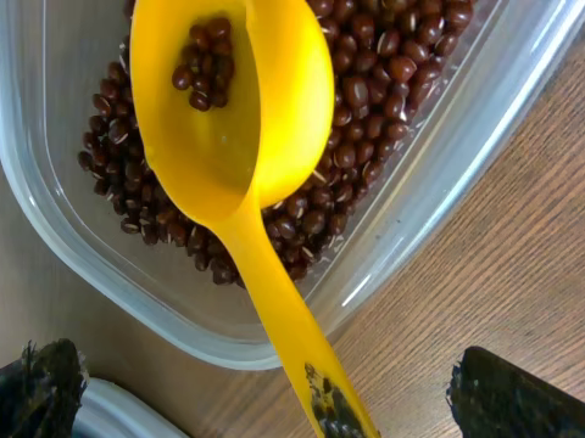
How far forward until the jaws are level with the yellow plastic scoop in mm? 49
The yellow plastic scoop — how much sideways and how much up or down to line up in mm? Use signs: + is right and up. (-13, +44)
